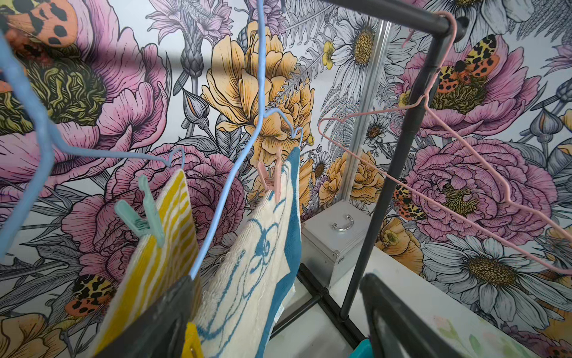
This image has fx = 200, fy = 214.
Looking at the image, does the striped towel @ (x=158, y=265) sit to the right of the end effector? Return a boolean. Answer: false
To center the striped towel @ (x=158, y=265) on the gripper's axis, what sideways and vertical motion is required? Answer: 104 mm left, 54 mm down
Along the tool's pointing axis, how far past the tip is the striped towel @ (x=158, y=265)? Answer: 57 mm
